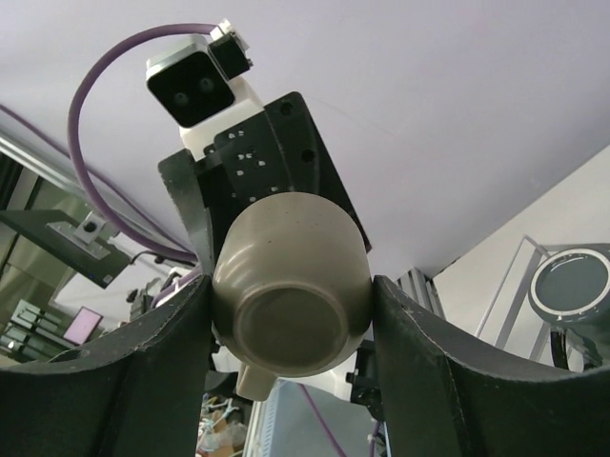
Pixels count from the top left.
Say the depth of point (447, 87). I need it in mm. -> 598 mm
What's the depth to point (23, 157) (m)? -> 0.707 m
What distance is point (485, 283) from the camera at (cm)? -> 60.0 cm
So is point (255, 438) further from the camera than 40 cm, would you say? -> yes
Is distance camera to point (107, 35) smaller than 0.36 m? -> no
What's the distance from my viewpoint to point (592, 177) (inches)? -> 21.4 in
